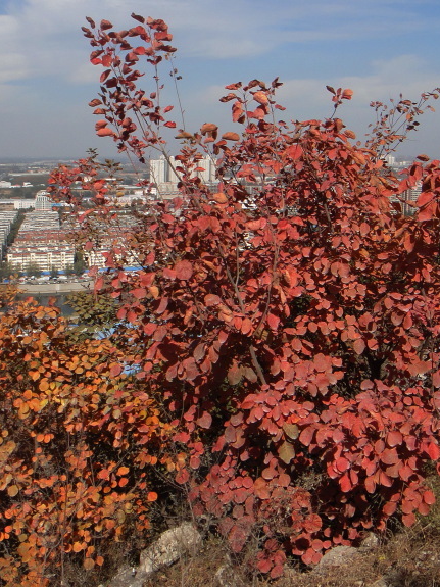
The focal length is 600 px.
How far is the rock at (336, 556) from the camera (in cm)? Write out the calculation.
Opposite edges: (314, 567), (358, 551)
Physical size ≈ 28.3 cm
Size in pixels = √((358 - 314)² + (567 - 551)²) = 47 px
Depth = focal length × physical size / size in pixels = 600 × 28.3 / 47 = 361.3 cm
